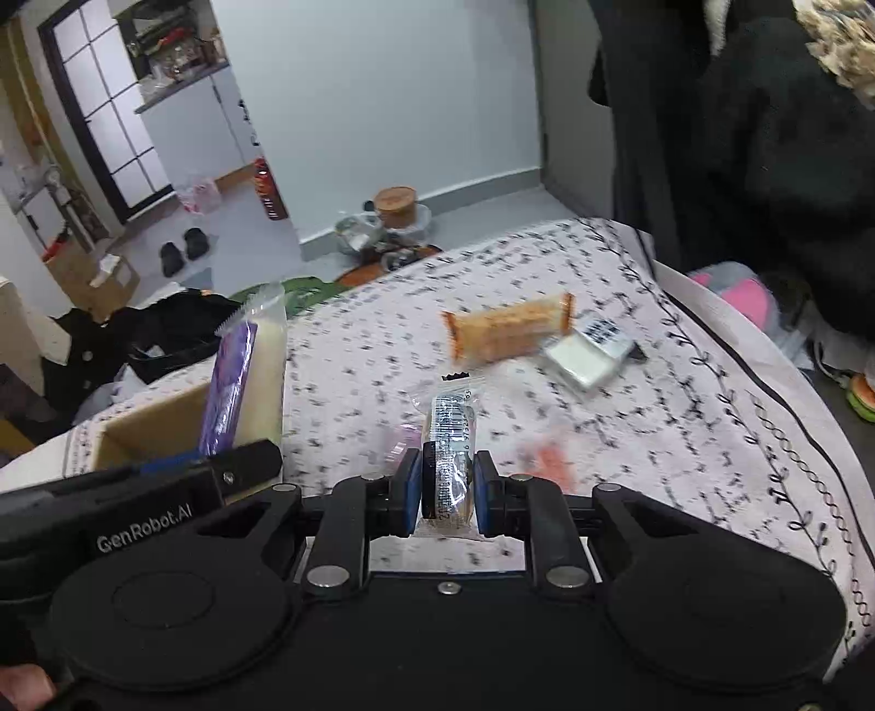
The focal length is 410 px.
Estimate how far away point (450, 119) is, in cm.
117.9
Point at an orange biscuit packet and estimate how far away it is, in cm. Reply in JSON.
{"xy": [512, 332], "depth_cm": 31.5}
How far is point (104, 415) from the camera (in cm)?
39.5
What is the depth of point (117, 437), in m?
0.275
